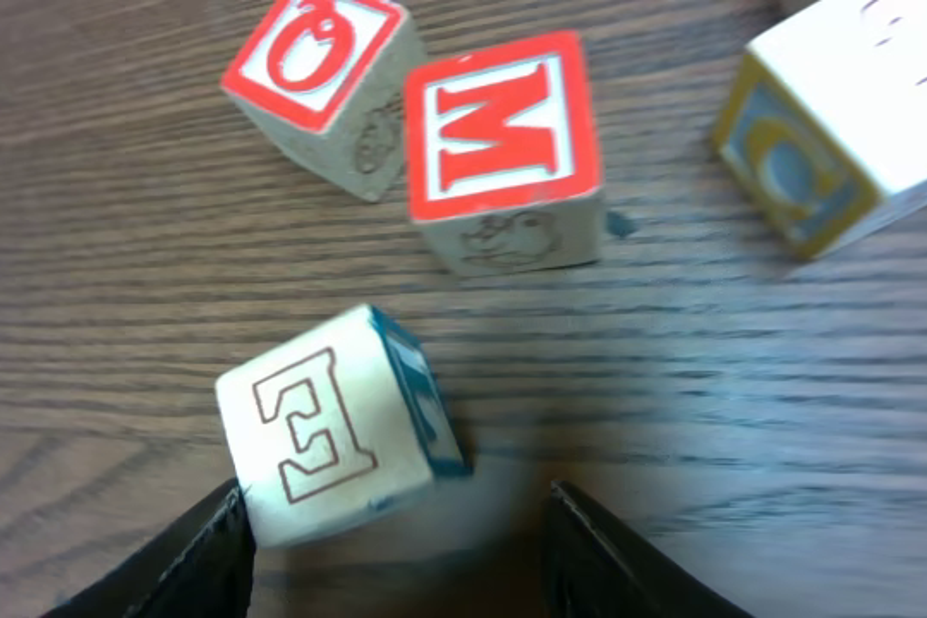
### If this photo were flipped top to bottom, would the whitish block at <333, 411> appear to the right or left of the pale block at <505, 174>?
left

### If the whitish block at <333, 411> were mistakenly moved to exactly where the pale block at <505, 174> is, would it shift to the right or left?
right

